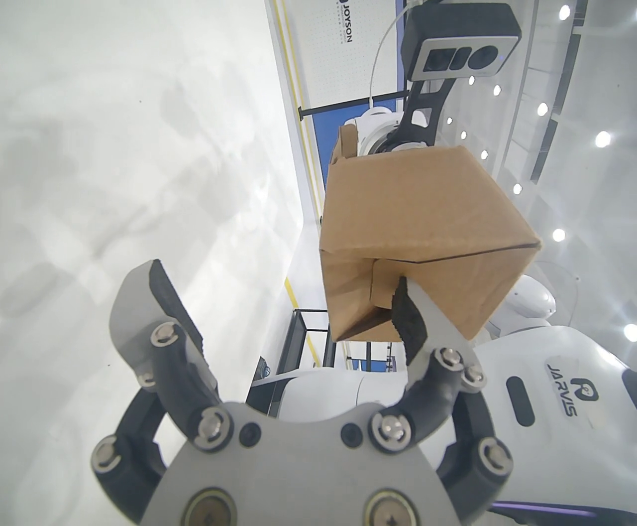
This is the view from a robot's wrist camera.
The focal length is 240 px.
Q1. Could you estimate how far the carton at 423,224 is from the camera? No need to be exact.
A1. ~4 inches

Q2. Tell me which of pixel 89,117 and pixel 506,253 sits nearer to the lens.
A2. pixel 506,253

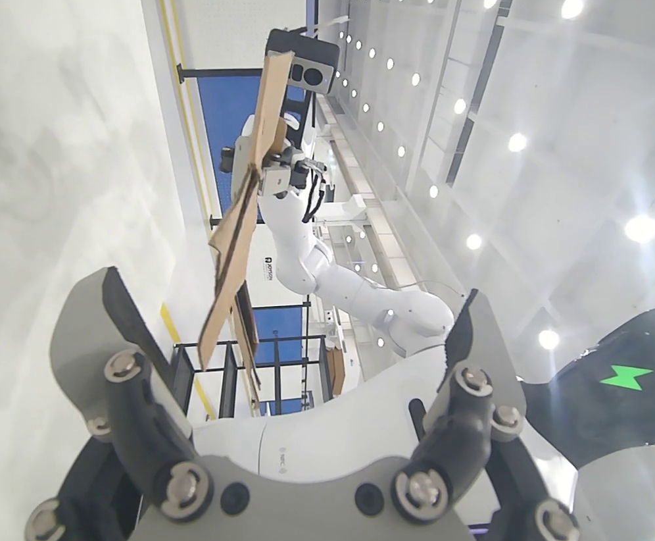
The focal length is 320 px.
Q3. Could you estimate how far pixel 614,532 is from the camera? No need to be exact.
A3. ~122 inches

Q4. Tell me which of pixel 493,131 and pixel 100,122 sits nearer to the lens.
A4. pixel 100,122

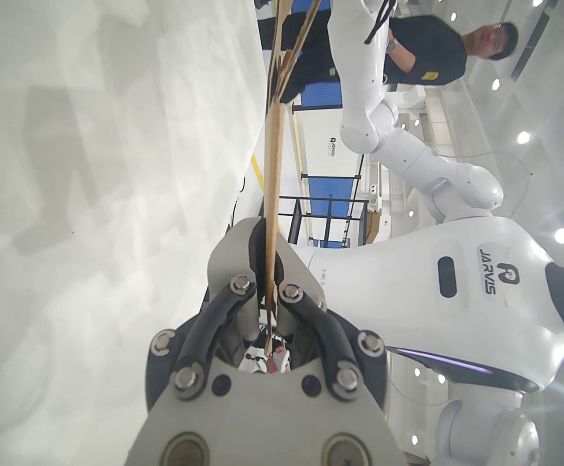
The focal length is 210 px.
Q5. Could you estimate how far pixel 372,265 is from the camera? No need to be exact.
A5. ~17 inches

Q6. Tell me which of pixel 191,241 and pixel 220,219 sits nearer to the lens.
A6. pixel 191,241

